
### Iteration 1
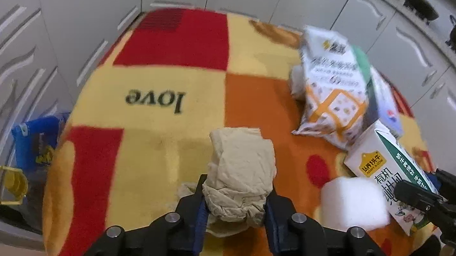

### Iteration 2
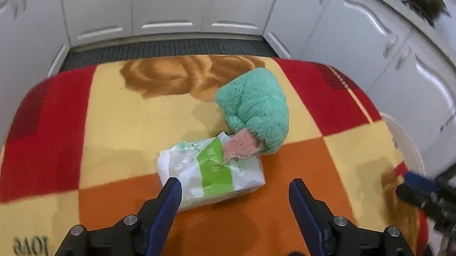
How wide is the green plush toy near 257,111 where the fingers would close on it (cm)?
~5.0 cm
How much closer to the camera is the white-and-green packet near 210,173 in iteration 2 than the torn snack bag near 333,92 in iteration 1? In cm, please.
3.8 cm

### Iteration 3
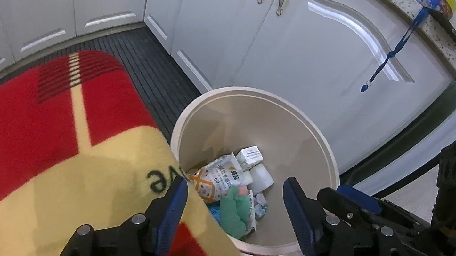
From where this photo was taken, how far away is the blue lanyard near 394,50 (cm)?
~24.6 cm
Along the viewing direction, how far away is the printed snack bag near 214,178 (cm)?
~39.0 cm
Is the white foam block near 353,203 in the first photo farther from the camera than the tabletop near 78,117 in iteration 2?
no
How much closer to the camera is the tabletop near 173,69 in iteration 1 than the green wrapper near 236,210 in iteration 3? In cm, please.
19.7 cm
